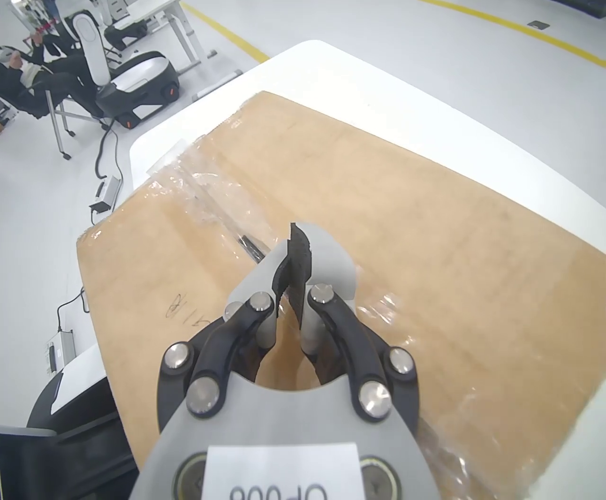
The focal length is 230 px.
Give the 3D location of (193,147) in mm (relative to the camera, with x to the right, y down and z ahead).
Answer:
(-94, -89, 212)

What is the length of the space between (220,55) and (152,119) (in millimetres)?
889

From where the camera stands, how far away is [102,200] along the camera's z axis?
1402 mm

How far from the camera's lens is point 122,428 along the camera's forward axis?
591 millimetres

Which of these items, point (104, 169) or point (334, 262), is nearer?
point (334, 262)

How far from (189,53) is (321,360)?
2738 mm

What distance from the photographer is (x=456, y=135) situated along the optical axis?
1.074 ft

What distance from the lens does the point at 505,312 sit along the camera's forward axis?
0.093 metres

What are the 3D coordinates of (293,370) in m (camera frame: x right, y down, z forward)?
(0.000, 0.062, 0.109)

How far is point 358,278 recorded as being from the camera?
0.387 feet

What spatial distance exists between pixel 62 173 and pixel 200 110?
2.140m

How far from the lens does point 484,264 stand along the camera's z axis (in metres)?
0.104

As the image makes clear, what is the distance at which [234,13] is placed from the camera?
2.444 m

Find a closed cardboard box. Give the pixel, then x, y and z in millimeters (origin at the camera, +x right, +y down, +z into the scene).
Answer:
[426,227], at (72, -7, 120)

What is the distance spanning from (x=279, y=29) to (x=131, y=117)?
4.995 feet

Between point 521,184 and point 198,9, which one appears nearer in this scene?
point 521,184

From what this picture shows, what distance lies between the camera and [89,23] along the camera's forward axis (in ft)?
4.343

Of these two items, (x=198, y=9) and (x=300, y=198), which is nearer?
(x=300, y=198)
